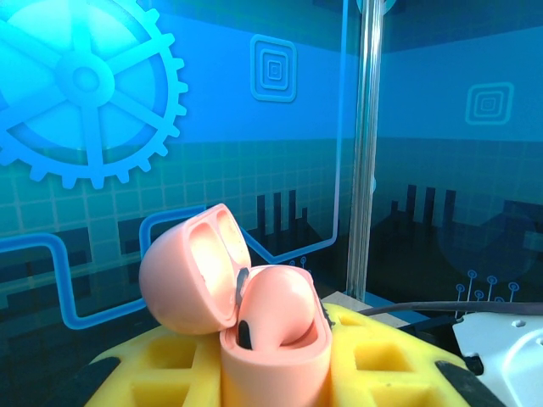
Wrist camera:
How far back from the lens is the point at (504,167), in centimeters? Approximately 61.6 centimeters.
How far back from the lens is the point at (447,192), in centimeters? Approximately 70.2 centimeters.
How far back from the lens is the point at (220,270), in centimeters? Approximately 7.3 centimeters.
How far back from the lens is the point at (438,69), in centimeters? Approximately 67.9 centimeters.
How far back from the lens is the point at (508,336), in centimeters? Approximately 19.3 centimeters.
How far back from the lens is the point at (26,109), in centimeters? Approximately 39.8 centimeters.
